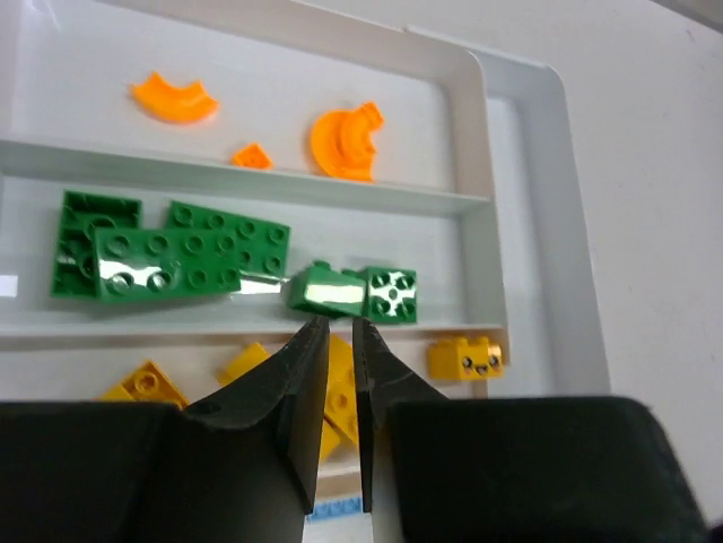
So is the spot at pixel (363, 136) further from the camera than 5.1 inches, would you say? Yes
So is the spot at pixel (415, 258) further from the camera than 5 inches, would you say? Yes
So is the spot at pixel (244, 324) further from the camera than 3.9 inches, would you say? Yes
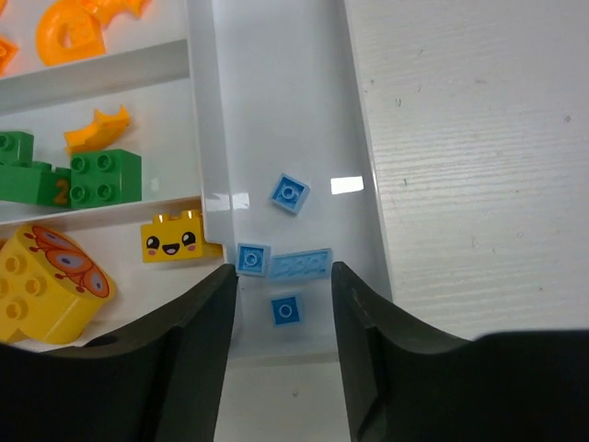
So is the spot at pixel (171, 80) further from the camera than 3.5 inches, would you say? Yes
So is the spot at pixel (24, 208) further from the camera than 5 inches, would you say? Yes
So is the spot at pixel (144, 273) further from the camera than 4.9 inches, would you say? Yes
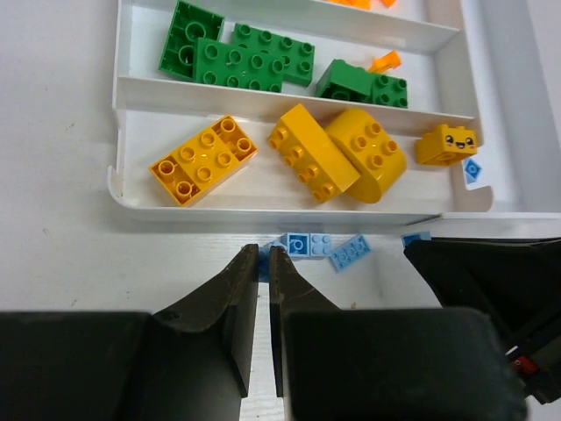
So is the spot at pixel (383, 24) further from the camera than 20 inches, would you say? No
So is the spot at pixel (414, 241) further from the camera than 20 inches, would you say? No
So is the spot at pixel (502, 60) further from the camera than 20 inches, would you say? No
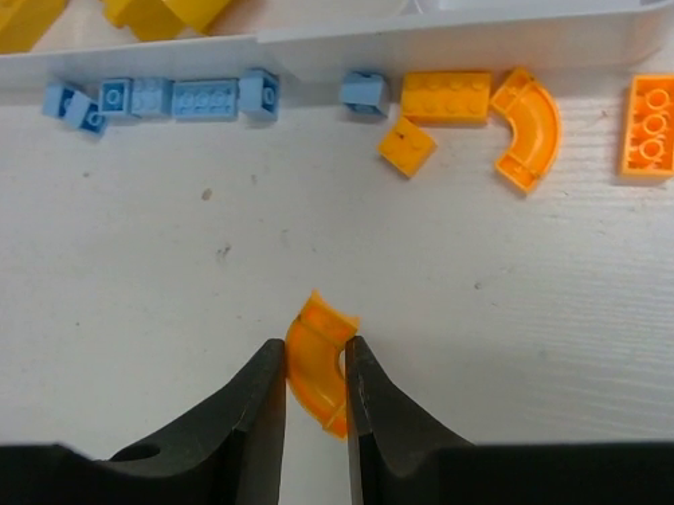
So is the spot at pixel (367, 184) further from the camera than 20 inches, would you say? No
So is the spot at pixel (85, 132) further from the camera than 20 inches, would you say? No
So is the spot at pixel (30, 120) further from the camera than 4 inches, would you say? Yes
